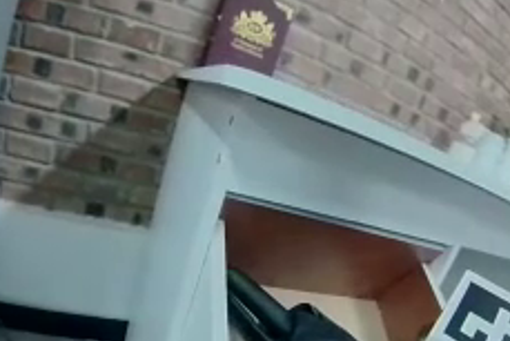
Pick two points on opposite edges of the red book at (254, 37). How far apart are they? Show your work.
Real span ~ 16.1 cm
Edges: (211, 22), (281, 47)
Apparent span = sqrt((281 - 211)**2 + (47 - 22)**2) = 74 px
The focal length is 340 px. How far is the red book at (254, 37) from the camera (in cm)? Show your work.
Distance = focal length * real span / apparent span = 340 * 16.1 / 74 = 74.0 cm
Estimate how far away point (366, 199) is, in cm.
31.8
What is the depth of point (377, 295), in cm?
46.2
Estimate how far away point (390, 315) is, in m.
0.44
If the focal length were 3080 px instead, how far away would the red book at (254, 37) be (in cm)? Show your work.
Distance = focal length * real span / apparent span = 3080 * 16.1 / 74 = 670.1 cm
